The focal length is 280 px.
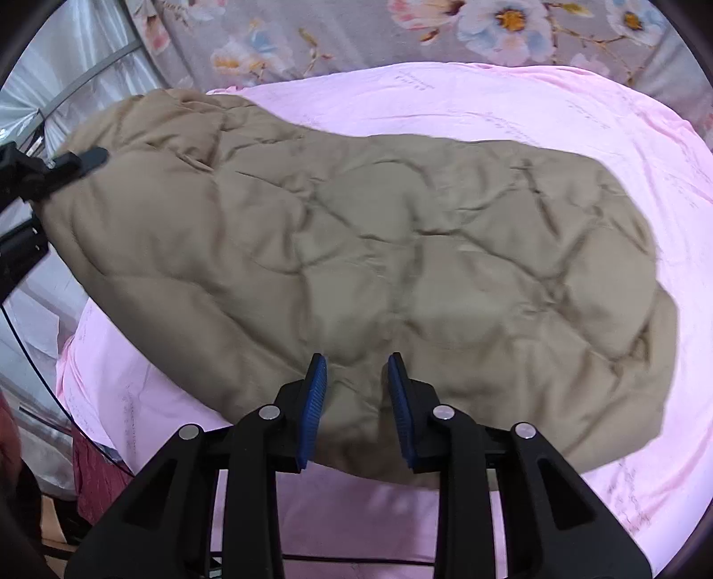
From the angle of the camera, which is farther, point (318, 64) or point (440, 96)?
point (318, 64)

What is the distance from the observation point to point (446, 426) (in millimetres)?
68

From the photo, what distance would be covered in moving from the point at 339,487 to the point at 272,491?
0.508 feet

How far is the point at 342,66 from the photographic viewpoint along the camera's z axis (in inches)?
20.57

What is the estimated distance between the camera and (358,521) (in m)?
0.147

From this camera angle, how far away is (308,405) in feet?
0.267

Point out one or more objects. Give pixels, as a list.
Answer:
- jacket (357, 276)

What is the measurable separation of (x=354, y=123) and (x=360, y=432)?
0.467m

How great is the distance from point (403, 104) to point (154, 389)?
22.78 inches

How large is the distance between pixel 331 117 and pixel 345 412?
1.656 feet

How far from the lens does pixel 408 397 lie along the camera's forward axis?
3.31 inches

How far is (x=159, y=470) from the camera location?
0.045 m

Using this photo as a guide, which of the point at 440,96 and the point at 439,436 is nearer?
the point at 439,436

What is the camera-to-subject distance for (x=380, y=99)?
422mm

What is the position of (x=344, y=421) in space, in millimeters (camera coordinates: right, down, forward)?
(-5, 58, 111)

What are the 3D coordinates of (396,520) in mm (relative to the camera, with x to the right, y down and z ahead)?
(29, 164, 142)

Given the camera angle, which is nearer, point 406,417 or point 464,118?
point 406,417

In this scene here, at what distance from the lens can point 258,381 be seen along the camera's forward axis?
120 millimetres
